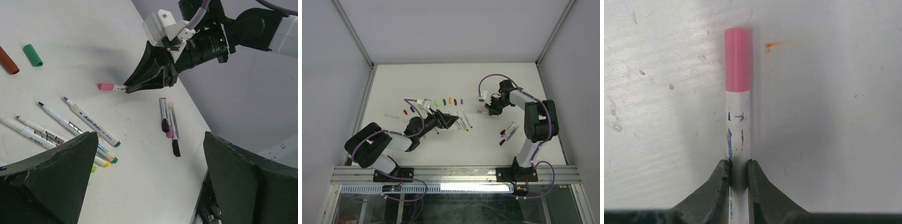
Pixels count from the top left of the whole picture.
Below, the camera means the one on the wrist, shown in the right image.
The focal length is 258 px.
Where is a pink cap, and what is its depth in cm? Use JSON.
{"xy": [736, 58], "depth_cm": 12.3}
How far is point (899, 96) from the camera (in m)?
0.14
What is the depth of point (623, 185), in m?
0.15
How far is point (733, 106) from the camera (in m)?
0.13
